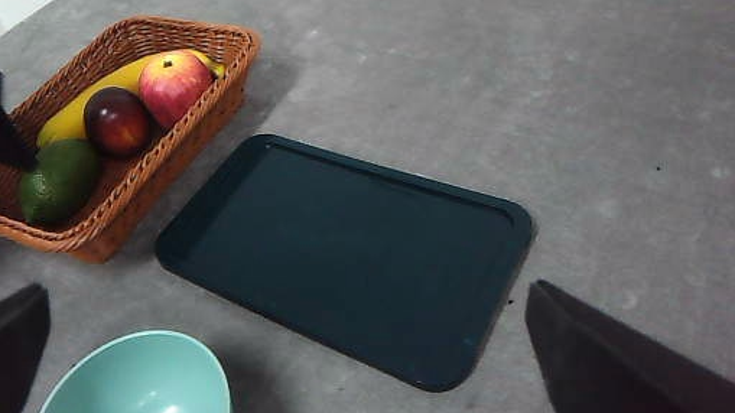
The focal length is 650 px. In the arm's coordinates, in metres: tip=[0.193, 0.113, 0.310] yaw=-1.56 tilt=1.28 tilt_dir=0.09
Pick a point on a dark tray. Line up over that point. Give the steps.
Dark tray: at (348, 257)
Going straight down, the gripper lands: below the picture
Gap right in the picture ≈ -0.020 m
Gap up in the picture ≈ 0.253 m
Picture right, in the arm's axes = (cos(yaw), sin(yaw)) = (cos(-1.56), sin(-1.56)) = (0.011, -1.000)
Picture up, in the arm's axes = (-sin(yaw), cos(yaw)) = (1.000, 0.011)
Move = gap right × picture right + gap up × picture up = -0.020 × (0.011, -1.000) + 0.253 × (1.000, 0.011) = (0.253, 0.023) m
New position = tip + move = (0.193, 0.113) + (0.253, 0.023) = (0.446, 0.136) m
Distance to move = √(0.253² + 0.023²) = 0.254 m
Already lined up (within 0.02 m)? 0.254 ≥ 0.02, so no
